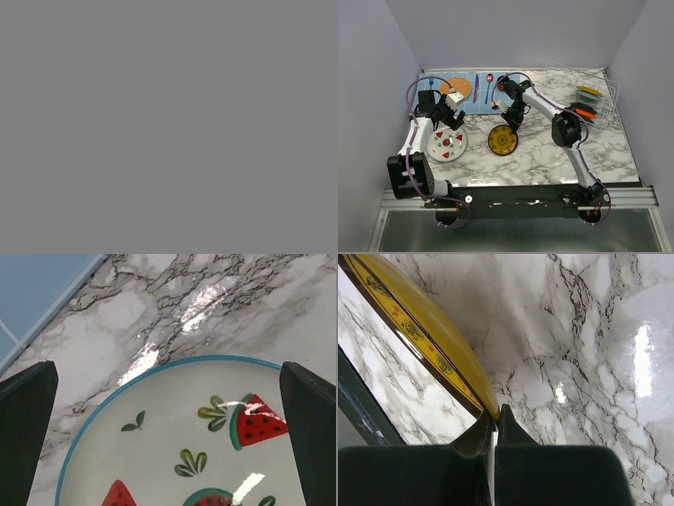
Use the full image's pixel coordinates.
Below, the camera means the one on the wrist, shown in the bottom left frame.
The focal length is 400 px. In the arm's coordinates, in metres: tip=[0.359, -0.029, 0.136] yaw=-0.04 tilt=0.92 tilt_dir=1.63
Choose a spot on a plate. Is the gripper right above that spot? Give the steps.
Plate: pixel (190, 480)
Going straight down, the gripper lands at: (193, 359)
Gap right in the image ≈ -0.003 m
Gap up in the image ≈ -0.077 m
Image right, in the arm's axes = (cos(yaw), sin(yaw)) = (cos(-0.04), sin(-0.04)) = (0.999, -0.040)
Image up, in the arm's axes = (-sin(yaw), cos(yaw)) = (0.040, 0.999)
Move = gap right · image right + gap up · image up = -0.003 · (0.999, -0.040) + (-0.077) · (0.040, 0.999) = (-0.006, -0.077) m
New position = tip + move = (0.359, -0.029) + (-0.006, -0.077) = (0.353, -0.106) m
Length of the move = √((-0.006)² + (-0.077)²) = 0.077 m
Lined up (within 0.02 m)? 0.077 ≥ 0.02, so no
